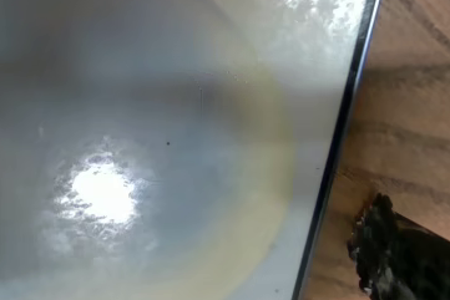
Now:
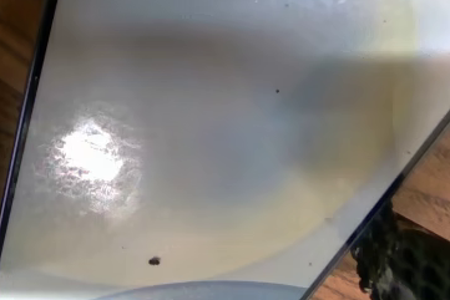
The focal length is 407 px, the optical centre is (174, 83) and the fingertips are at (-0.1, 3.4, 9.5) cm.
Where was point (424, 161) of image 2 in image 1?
[334, 177]
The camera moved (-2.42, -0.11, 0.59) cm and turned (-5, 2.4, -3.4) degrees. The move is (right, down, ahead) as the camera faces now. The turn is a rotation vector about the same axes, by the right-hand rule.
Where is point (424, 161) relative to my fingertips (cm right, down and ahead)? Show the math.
Match in image 1: (334, 177)
Lens distortion: small
With the camera's turn undone = (334, 177) rotated by (5, -2.4, 3.4) degrees = (308, 148)
Disparity in x = 308 - 424 = -116 px
Pixels from centre = 308 - 174 = 134 px
Depth = (focal length * move right - pixels from centre * move ahead) / disparity = (407 * (-2.42) - 134 * 0.59) / (-116) = (-984.94 - 79.06) / (-116) = -1064 / (-116) = 9.2 cm
Right of the camera = (x - centre x) * depth / focal length = (424 - 174) * 9.2 / 407 = 5.7 cm
Down from the camera = (y - centre y) * depth / focal length = (161 - 83) * 9.2 / 407 = 1.8 cm
Offset = (right, down, depth) - fingertips = (5.7, 1.8, 9.2) - (-0.1, 3.4, 9.5) = (5.8, -1.6, -0.3) cm
Between the fingers? no
